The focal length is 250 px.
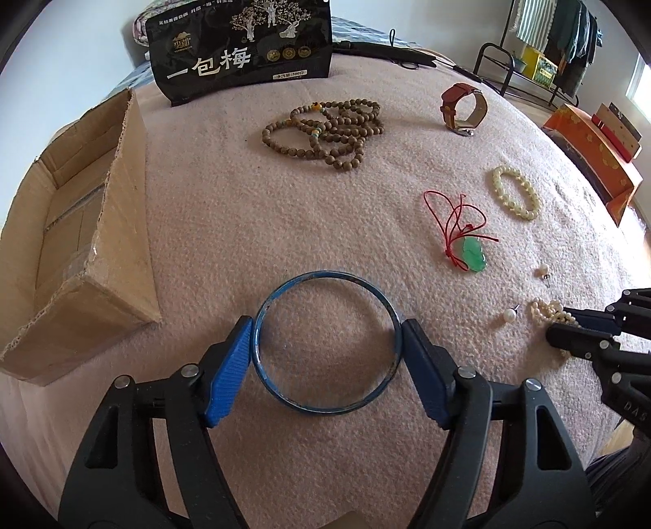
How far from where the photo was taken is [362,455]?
3.44 inches

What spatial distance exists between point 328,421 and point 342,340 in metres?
0.040

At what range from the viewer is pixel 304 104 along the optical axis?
22.8cm

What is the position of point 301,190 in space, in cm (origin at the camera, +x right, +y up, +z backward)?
(-1.6, 4.3, -16.1)

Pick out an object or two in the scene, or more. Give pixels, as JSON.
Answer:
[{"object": "blue bangle", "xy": [326, 279]}, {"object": "orange box", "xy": [594, 155]}, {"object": "black snack bag", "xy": [240, 45]}, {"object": "open cardboard box", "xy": [73, 228]}]

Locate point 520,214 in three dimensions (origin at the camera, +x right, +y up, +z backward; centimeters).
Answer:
(16.4, 3.5, -16.5)

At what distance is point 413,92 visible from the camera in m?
0.265

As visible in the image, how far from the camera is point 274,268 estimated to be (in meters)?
0.132

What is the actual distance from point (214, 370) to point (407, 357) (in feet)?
0.265

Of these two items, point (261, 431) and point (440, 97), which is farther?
point (440, 97)

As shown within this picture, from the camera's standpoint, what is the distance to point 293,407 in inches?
3.78

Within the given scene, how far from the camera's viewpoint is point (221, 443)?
8.6 cm

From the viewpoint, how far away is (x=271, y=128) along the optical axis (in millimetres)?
197

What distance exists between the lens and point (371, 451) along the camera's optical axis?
0.088 metres

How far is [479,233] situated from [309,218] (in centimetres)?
11.7

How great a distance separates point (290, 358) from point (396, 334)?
0.052 metres

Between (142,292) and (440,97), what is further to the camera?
(440,97)

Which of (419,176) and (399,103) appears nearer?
(419,176)
